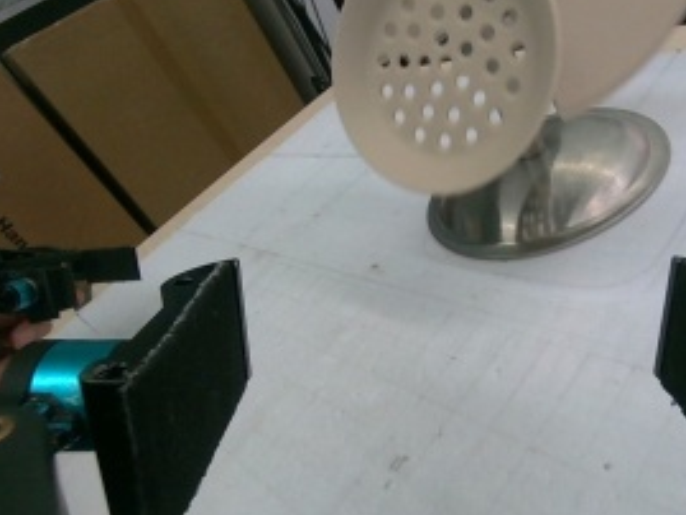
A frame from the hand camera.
Distance from camera to the spot at <358, 483>: does it exceed 16 centimeters?
1) Yes
2) No
Answer: 1
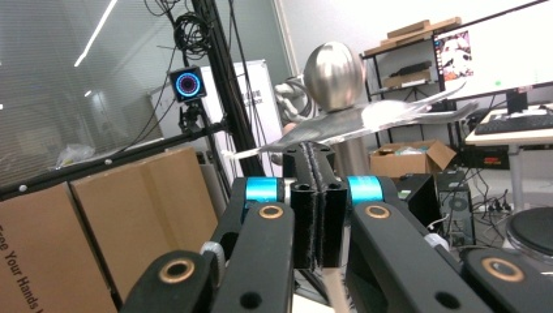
Distance from camera to the spot at <97, 140>: does it exceed 400 centimeters?
1) No
2) Yes
Answer: 1
